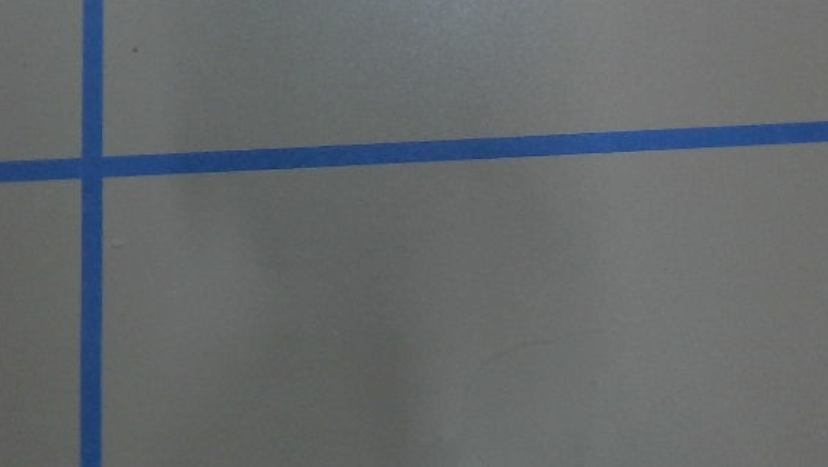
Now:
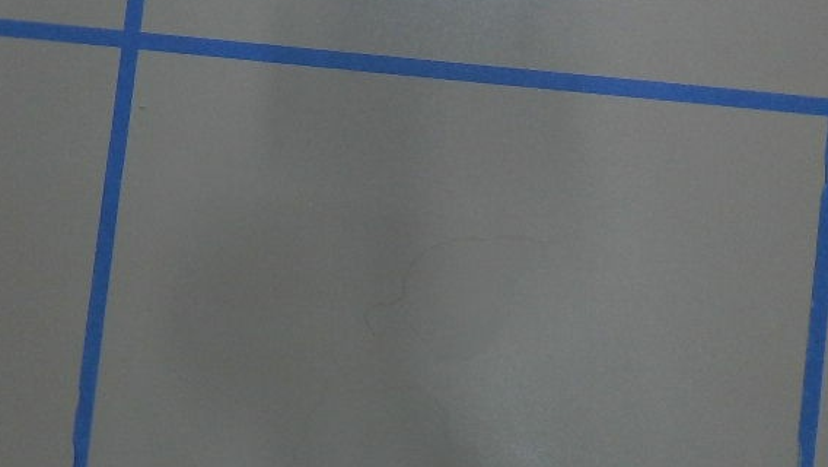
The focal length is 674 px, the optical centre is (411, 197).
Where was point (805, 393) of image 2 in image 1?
out of view
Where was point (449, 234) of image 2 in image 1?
[507, 342]
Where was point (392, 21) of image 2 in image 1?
[400, 101]
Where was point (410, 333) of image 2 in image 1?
out of view
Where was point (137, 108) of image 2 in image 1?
[110, 248]
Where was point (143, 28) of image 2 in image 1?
[105, 151]
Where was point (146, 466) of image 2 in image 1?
out of view
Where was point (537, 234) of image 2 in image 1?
[610, 326]
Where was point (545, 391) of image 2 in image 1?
out of view
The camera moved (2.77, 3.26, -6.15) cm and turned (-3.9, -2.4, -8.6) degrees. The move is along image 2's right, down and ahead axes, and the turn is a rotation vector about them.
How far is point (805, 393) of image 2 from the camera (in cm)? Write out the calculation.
In image 1: out of view, so can't triangulate
Estimated depth ≈ 36.9 cm
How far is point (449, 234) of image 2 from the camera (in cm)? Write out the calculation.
In image 1: (507, 342)
Lens distortion: small
With the camera's turn undone = (507, 342) rotated by (3.9, 2.4, 8.6) degrees = (515, 310)
Parallax in y = 310 − 234 = 76 px
Pixels from centre = 310 − 197 = 113 px
Depth = (focal length × move down − pixels from centre × move ahead) / parallax = (674 × 3.26 − 113 × (-6.15)) / 76 = (2197.24 − (-694.95)) / 76 = 2892.19 / 76 = 38.1 cm
